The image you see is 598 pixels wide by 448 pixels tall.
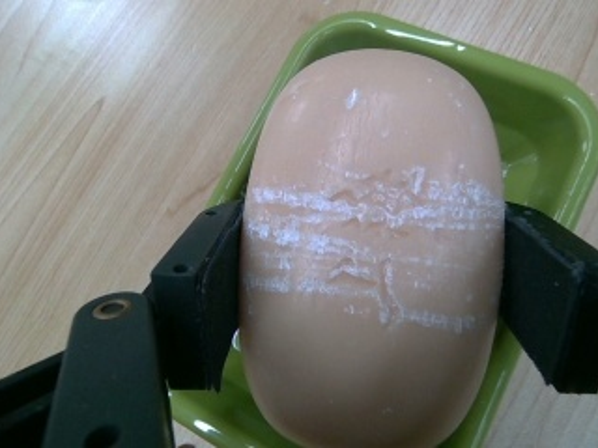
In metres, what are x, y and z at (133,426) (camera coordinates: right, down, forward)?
(-0.019, 0.024, 0.049)

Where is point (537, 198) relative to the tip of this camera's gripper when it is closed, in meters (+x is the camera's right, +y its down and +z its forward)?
(0.055, -0.010, 0.007)

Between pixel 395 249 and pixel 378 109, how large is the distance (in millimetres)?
28

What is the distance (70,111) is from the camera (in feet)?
0.608

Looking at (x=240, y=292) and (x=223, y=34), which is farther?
(x=223, y=34)

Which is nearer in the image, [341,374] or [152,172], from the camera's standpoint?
[341,374]

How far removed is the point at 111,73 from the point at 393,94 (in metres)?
0.150

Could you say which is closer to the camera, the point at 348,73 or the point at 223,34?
the point at 348,73

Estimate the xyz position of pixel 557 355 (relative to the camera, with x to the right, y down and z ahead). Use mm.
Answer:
(45, 23, 67)

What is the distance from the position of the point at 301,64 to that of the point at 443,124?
59mm

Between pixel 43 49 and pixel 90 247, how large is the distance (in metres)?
0.100

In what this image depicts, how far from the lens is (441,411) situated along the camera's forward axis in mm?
77

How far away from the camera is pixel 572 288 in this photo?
0.208 ft

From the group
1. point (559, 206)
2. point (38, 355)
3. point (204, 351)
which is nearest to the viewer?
point (204, 351)

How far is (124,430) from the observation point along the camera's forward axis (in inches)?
1.90

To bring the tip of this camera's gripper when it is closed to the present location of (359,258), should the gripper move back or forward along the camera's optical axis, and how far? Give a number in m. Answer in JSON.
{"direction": "back", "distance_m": 0.035}

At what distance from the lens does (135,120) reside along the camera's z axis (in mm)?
176

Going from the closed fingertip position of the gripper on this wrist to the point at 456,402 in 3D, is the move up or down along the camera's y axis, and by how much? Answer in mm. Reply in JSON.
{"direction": "down", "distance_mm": 33}

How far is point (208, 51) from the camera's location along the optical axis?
17.5 cm

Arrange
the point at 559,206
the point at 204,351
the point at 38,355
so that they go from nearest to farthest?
the point at 204,351 < the point at 559,206 < the point at 38,355

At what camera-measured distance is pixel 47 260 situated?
6.80 inches

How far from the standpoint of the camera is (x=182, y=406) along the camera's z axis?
96 millimetres

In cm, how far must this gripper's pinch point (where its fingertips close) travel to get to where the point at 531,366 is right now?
7.3

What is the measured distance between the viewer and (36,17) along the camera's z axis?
0.200 meters

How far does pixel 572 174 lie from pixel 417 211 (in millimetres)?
54

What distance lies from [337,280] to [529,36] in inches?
5.20

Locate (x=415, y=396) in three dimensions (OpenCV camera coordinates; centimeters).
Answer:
(2.2, 3.3, 7.5)
